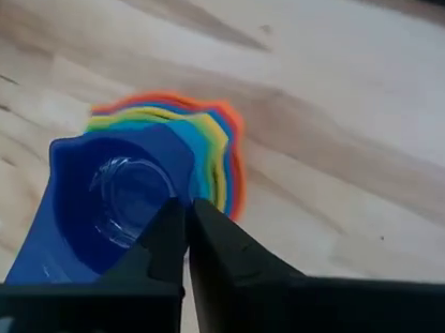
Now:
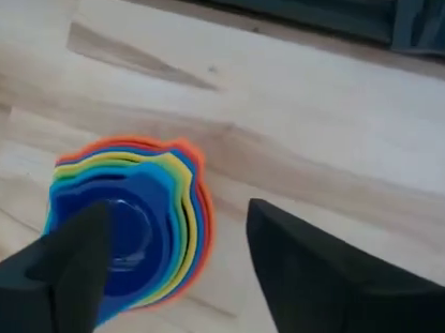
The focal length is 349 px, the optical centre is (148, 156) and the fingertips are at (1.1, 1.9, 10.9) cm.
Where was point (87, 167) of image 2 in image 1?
[117, 120]
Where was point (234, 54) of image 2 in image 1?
[292, 12]
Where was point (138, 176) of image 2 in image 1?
[161, 133]
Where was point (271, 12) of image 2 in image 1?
out of view
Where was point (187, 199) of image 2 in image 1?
[218, 164]
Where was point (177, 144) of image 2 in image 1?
[216, 105]
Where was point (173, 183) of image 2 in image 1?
[204, 145]
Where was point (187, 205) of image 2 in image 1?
[218, 170]
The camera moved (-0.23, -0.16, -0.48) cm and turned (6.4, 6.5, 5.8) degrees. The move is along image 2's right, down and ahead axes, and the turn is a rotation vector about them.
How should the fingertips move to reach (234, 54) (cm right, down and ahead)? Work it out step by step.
In image 1: (292, 12)
Lens distortion: small
Without the rotation = (292, 12) rotated by (-6.4, -6.5, -5.8) degrees = (231, 49)
Disparity in y = 49 − 54 = -5 px, too small to triangulate
Estimated depth ≈ 21.4 cm
Right of the camera = (x − centre x) × depth / focal length = (234 − 148) × 21.4 / 349 = 5.3 cm
Down from the camera = (y − centre y) × depth / focal length = (54 − 156) × 21.4 / 349 = -6.3 cm
From the fingertips = (right, down, depth) − fingertips = (5.3, -6.3, 21.4) − (1.1, 1.9, 10.9) = (4.2, -8.2, 10.5) cm
If I closed now, would that point be between the fingertips? no
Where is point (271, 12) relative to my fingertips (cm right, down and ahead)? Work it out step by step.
In image 1: out of view, so can't triangulate
Estimated depth ≈ 19.6 cm
Right of the camera = (x − centre x) × depth / focal length = (271 − 148) × 19.6 / 349 = 6.9 cm
Down from the camera = (y − centre y) × depth / focal length = (12 − 156) × 19.6 / 349 = -8.1 cm
From the fingertips = (right, down, depth) − fingertips = (6.9, -8.1, 19.6) − (1.1, 1.9, 10.9) = (5.8, -10.0, 8.7) cm
If I closed now, would that point be between the fingertips? no
